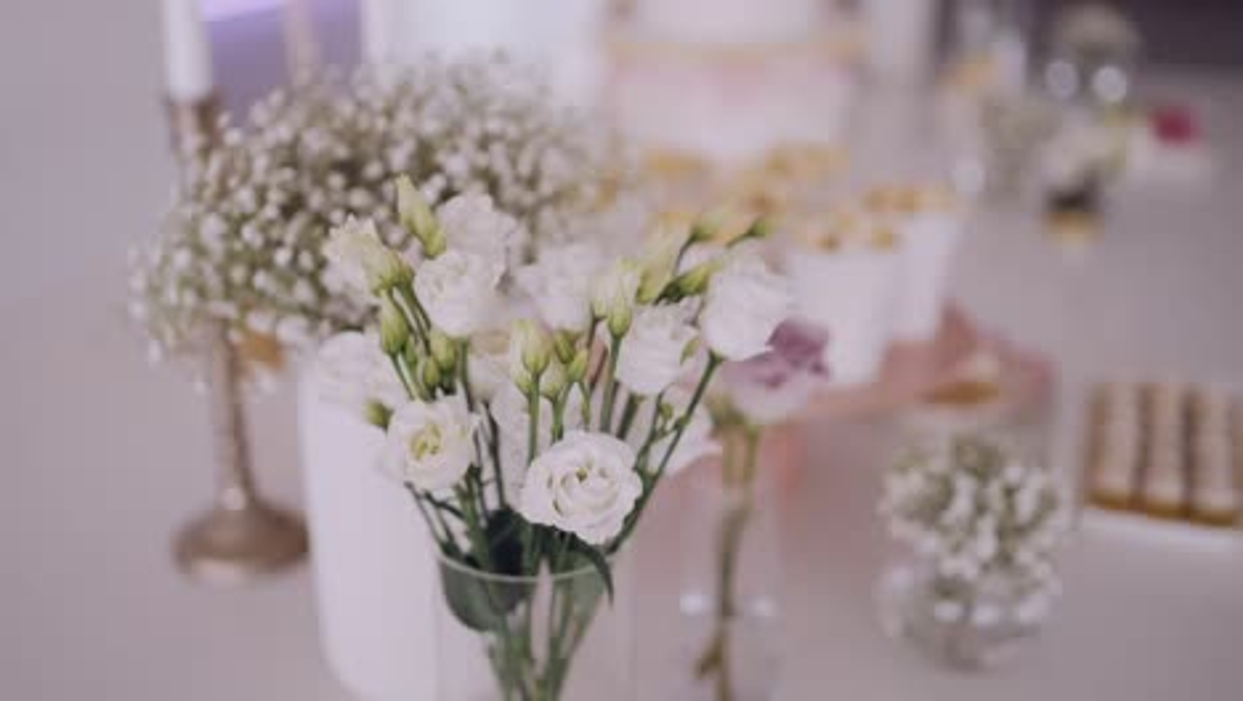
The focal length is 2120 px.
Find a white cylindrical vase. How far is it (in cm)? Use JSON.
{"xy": [848, 306], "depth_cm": 141.2}
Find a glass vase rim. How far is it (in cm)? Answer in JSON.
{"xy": [521, 577], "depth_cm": 100.0}
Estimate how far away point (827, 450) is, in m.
1.514
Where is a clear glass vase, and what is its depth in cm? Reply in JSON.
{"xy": [960, 614], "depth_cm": 122.1}
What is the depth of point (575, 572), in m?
1.000
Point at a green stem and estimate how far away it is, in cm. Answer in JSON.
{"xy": [670, 450], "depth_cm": 99.2}
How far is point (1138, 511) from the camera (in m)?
1.389
